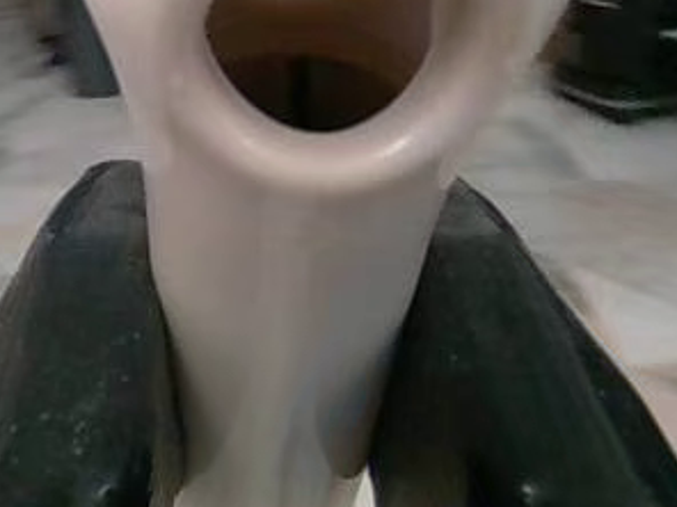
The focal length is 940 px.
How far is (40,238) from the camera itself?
81 mm

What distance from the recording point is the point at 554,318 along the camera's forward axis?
0.239 ft

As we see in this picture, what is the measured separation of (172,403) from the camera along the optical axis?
74 millimetres

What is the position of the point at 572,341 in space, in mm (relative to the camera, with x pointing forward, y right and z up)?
(71, 16, -6)

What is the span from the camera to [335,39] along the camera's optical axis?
0.068 meters

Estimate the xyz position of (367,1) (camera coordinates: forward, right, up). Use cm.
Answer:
(6.6, 0.2, 1.8)

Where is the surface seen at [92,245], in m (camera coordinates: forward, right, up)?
(0.074, -0.020, 0.001)

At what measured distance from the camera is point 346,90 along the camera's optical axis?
2.71 inches

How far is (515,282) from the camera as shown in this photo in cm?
7.5

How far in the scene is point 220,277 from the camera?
0.212 ft

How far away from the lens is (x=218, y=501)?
0.085m

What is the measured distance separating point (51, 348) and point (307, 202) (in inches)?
0.86

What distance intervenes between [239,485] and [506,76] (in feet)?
0.139

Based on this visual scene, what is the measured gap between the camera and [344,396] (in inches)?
2.96
